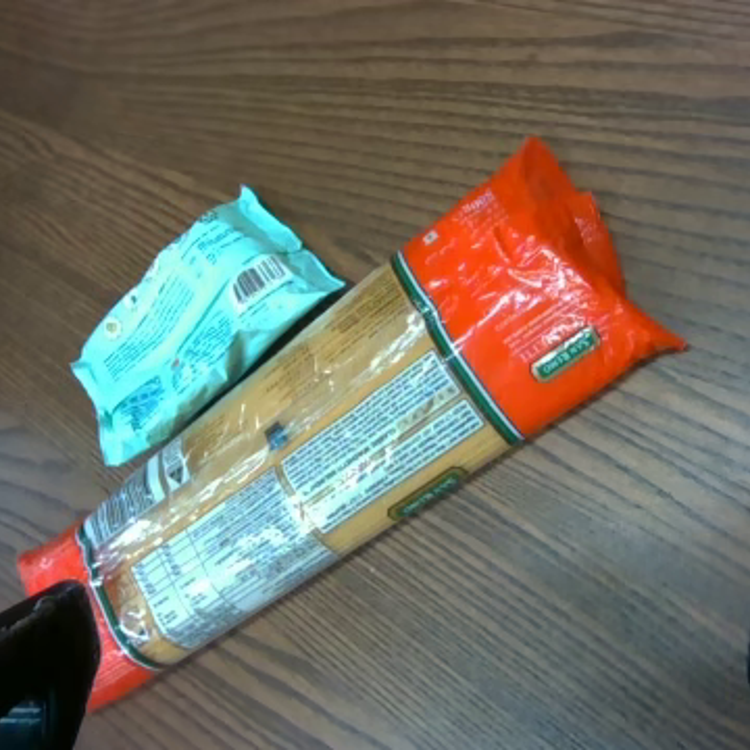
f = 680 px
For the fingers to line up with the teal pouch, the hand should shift 0.08 m left.
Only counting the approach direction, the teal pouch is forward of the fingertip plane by 0.21 m.
